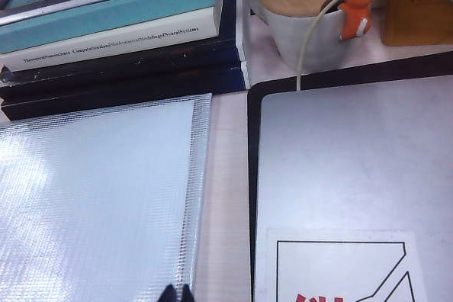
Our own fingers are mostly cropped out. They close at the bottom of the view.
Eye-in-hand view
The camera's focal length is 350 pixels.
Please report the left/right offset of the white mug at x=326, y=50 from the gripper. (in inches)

4.2in to the right

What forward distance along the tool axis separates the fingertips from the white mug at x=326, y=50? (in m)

Around 0.263m

